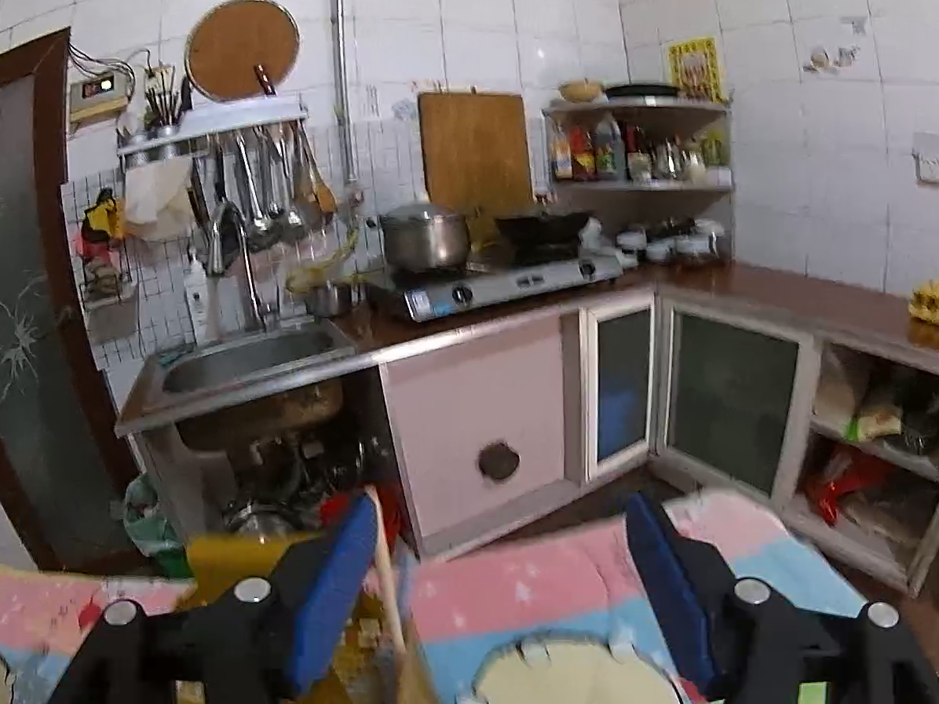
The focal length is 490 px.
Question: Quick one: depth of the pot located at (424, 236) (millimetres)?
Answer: 1238mm

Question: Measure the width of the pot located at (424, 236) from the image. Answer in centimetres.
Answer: 23.5cm

